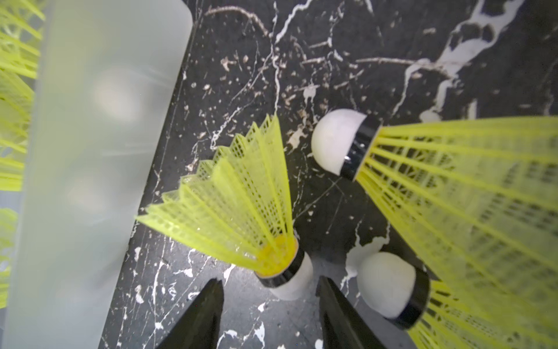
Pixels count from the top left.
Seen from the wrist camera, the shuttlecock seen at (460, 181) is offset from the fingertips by 5.4 cm right.
